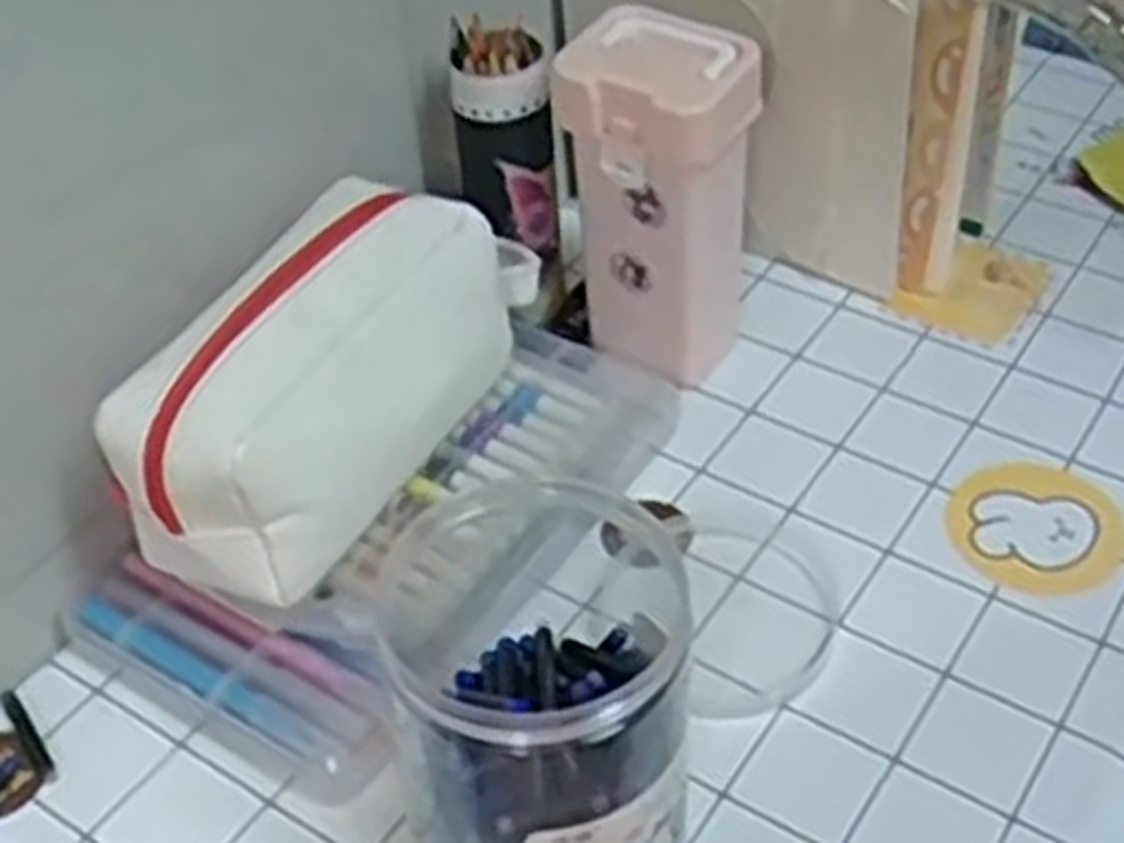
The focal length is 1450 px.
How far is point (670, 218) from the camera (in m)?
0.669
